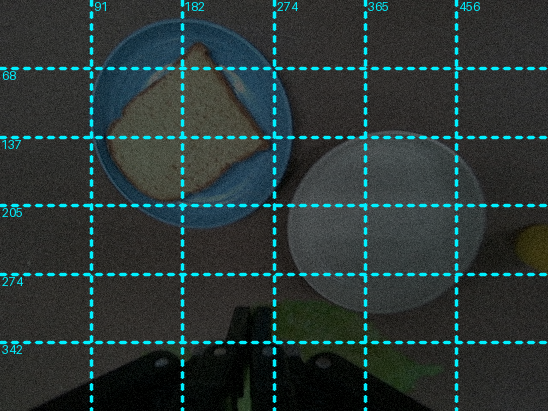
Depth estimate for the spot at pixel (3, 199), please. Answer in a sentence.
As far as I can tell, the spot at pixel (3, 199) is 15.1 inches from the camera.
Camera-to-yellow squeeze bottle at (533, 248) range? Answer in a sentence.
From the lens, the yellow squeeze bottle at (533, 248) is about 13.3 inches away.
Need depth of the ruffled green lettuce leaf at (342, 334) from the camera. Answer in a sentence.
From where the picture was taken, the ruffled green lettuce leaf at (342, 334) is about 6.2 inches away.
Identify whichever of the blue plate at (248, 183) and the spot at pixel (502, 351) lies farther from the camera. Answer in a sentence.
Comparing how far the blue plate at (248, 183) and the spot at pixel (502, 351) are from the camera, the farther is the spot at pixel (502, 351).
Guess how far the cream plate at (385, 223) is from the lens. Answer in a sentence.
From the lens, the cream plate at (385, 223) is about 14.1 inches away.
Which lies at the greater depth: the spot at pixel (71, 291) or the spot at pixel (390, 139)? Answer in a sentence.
Checking the spot at pixel (71, 291) against the spot at pixel (390, 139), the farther from the camera turns out to be the spot at pixel (71, 291).
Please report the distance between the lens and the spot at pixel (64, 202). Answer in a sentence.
The camera sees the spot at pixel (64, 202) at a depth of 15.0 inches.
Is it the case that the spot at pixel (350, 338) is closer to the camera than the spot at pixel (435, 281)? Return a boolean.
true
